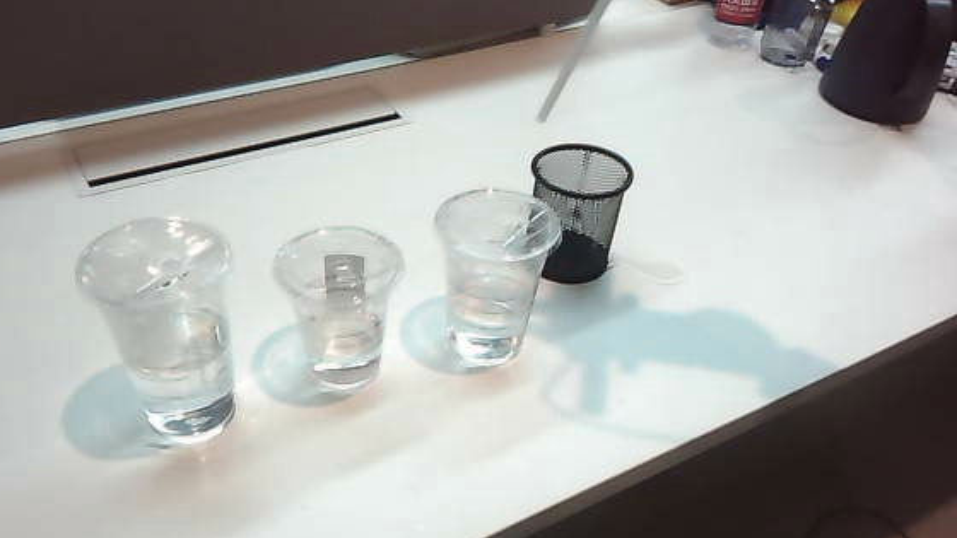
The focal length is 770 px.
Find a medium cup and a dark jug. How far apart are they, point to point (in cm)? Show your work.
Medium cup: at (493, 272), depth ≈ 58.2 cm
Dark jug: at (891, 48), depth ≈ 94.4 cm
Difference in the image plane ≈ 59.7 cm
Depth difference = 94.4 - 58.2 = 36.2 cm
Total distance = sqrt(difference in the image plane^2 + depth difference^2) = sqrt(59.7^2 + 36.2^2) = 69.8 cm
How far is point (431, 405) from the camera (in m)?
0.617
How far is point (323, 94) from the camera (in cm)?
101.2
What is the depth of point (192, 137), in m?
0.921
